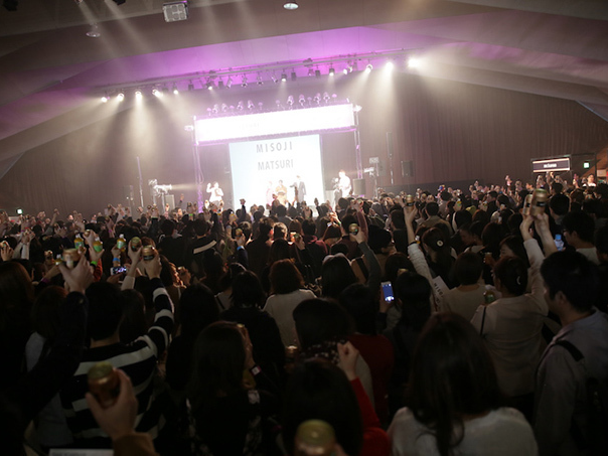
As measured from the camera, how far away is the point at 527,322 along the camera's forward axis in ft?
8.17

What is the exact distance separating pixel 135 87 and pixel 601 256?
50.4 ft

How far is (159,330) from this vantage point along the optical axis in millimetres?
2209

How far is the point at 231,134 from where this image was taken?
650 inches

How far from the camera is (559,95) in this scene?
15795 millimetres

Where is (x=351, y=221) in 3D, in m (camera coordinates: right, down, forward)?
(0.50, -0.06, 4.81)

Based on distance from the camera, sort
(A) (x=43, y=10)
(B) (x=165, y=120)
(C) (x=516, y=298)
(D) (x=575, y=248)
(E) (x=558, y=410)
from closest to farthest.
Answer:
(E) (x=558, y=410)
(C) (x=516, y=298)
(D) (x=575, y=248)
(A) (x=43, y=10)
(B) (x=165, y=120)

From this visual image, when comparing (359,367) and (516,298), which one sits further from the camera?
(516,298)

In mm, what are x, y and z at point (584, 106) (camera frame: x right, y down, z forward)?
(10543, -4582, 17276)

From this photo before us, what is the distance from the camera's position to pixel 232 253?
593 cm

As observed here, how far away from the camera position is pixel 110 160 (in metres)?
20.5

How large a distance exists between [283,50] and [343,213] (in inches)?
285

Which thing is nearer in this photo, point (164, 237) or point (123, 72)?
point (164, 237)

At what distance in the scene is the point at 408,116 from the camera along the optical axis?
64.7ft

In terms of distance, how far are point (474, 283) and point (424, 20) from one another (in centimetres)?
914

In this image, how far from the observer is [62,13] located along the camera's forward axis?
349 inches

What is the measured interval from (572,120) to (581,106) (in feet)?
1.88

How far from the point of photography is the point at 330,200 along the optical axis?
1783cm

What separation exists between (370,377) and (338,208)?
730cm

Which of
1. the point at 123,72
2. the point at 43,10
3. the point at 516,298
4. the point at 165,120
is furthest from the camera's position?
the point at 165,120

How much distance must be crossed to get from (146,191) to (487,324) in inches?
801

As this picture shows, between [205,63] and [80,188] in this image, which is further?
[80,188]

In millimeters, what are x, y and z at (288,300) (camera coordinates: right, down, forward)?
(-108, 502, 3205)
